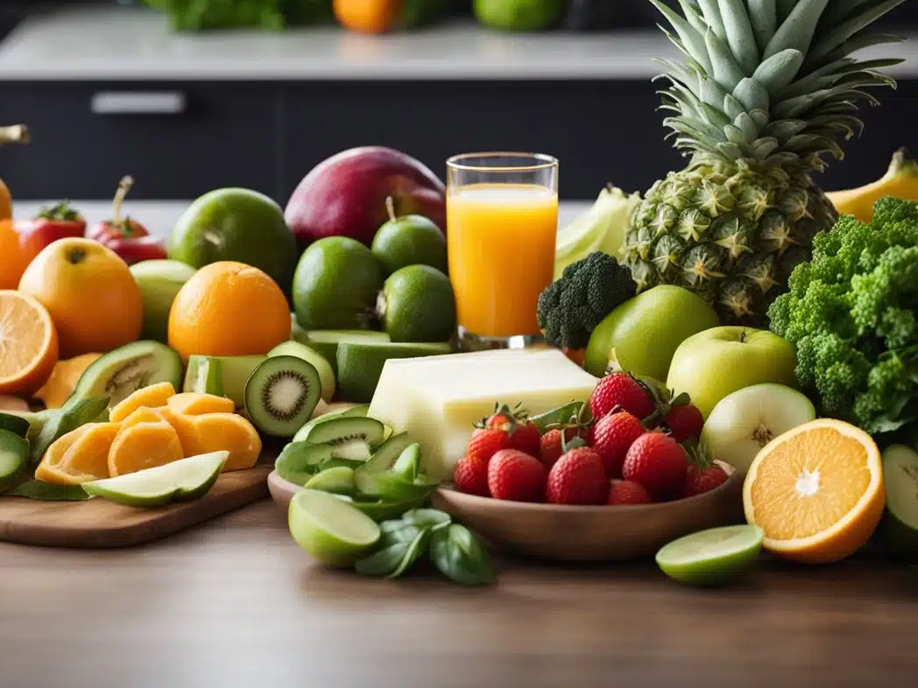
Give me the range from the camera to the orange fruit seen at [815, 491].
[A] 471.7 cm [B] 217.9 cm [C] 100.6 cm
[C] 100.6 cm
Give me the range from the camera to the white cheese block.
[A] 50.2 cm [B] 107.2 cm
[B] 107.2 cm
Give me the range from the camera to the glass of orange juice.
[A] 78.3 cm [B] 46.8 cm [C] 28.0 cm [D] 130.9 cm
[D] 130.9 cm
